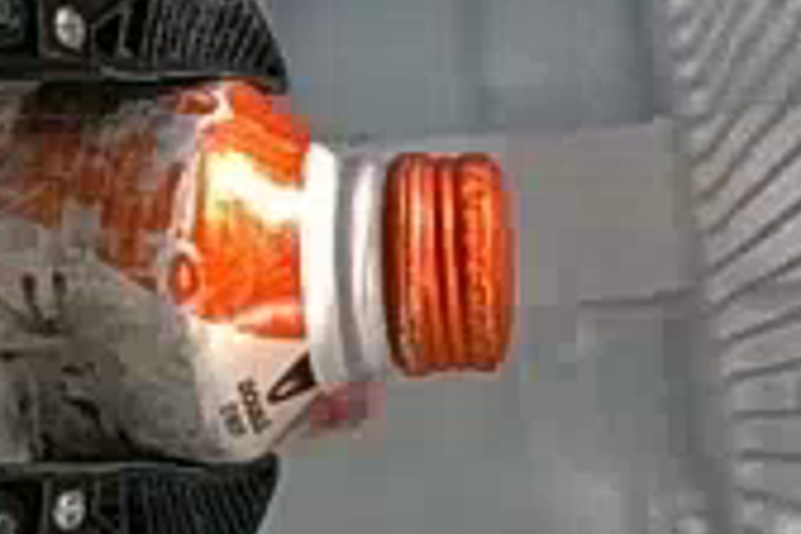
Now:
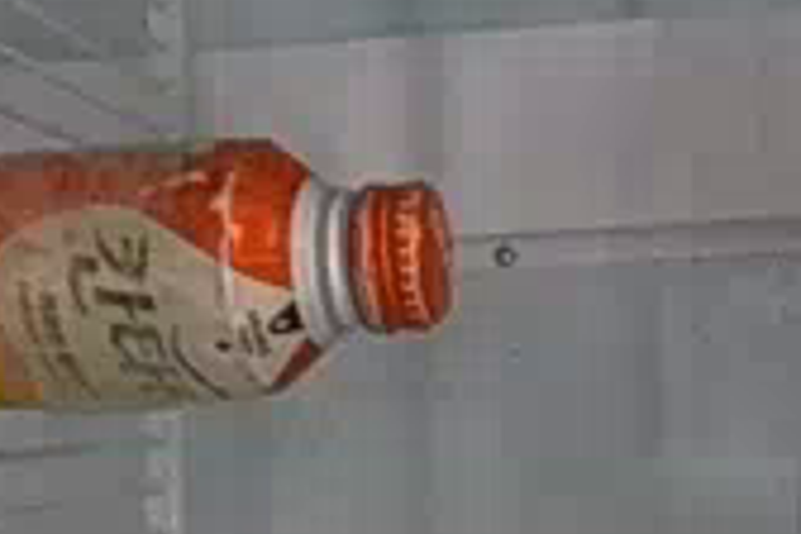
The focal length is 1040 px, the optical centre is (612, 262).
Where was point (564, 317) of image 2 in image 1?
[441, 390]
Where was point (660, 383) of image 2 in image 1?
[525, 442]
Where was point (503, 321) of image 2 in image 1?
[387, 396]
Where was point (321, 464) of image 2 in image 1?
hidden
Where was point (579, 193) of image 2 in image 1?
hidden
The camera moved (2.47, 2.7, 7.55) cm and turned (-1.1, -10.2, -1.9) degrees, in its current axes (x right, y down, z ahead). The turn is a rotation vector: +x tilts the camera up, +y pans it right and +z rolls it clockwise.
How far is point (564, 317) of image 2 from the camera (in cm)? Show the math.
Match in image 1: (441, 390)
Lens distortion: small
Without the rotation = (441, 390) rotated by (1.1, 10.2, 1.9) degrees = (624, 366)
Parallax in x = 624 − 564 = 60 px
Pixels from centre = 624 − 612 = 12 px
Depth = (focal length × move right − pixels from centre × move ahead) ÷ parallax = (1040 × 2.47 − 12 × 7.55) ÷ 60 = (2568.8 − 90.6) ÷ 60 = 2478.2 ÷ 60 = 41.3 cm
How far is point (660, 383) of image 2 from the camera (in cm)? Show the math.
Match in image 1: (525, 442)
Lens distortion: small
Without the rotation = (525, 442) rotated by (1.1, 10.2, 1.9) degrees = (705, 422)
Parallax in x = 705 − 660 = 45 px
Pixels from centre = 705 − 612 = 93 px
Depth = (focal length × move right − pixels from centre × move ahead) ÷ parallax = (1040 × 2.47 − 93 × 7.55) ÷ 45 = (2568.8 − 702.15) ÷ 45 = 1866.65 ÷ 45 = 41.5 cm
